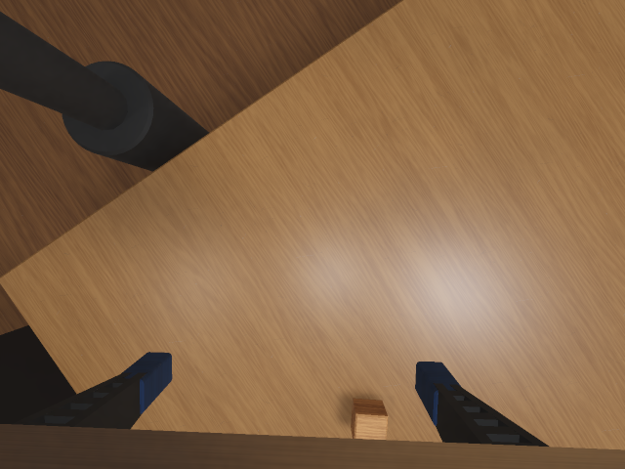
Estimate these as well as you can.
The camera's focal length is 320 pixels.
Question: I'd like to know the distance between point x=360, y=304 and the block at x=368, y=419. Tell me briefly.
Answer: It's about 0.11 m.

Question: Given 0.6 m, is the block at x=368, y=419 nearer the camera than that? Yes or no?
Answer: Yes.

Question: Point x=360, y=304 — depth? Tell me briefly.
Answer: Approximately 0.33 m.

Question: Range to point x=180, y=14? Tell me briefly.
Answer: 0.99 m from the camera.

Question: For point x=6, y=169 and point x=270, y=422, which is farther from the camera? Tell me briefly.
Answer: Point x=6, y=169 is deeper.

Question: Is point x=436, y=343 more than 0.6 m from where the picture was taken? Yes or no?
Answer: No.

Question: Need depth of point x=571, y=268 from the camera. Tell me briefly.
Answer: I'd estimate 0.33 m.

